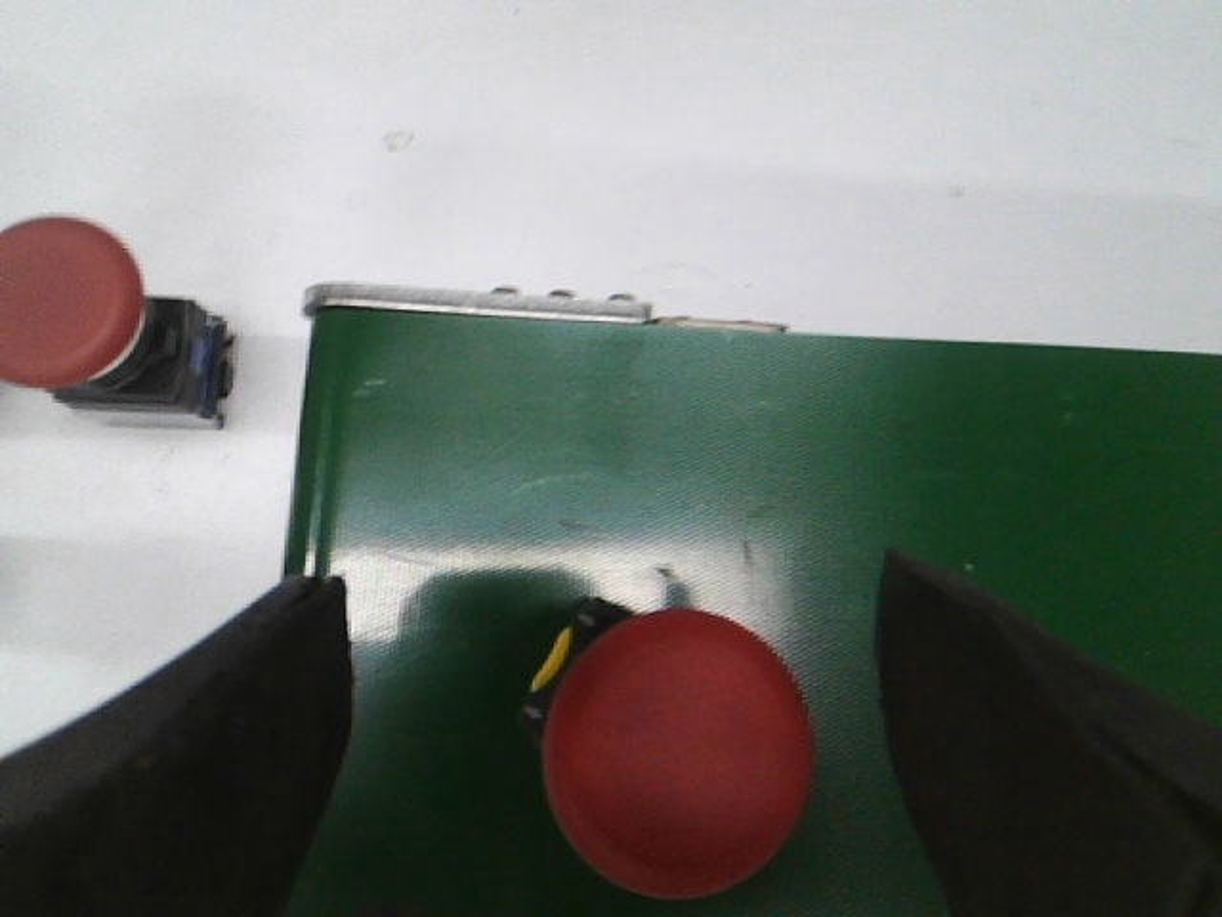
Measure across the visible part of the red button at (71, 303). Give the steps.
Physical size: about 3.7 cm
Opposite edges: (71, 218), (71, 383)
Apparent size = 383 - 218 = 165 px
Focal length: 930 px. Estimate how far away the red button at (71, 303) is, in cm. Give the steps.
Depth = focal length * physical size / apparent size = 930 * 3.7 / 165 = 20.9 cm
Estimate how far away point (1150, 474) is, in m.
0.222
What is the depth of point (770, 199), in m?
0.304
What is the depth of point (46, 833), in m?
0.062
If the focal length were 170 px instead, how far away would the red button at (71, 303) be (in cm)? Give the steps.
Depth = focal length * physical size / apparent size = 170 * 3.7 / 165 = 3.8 cm
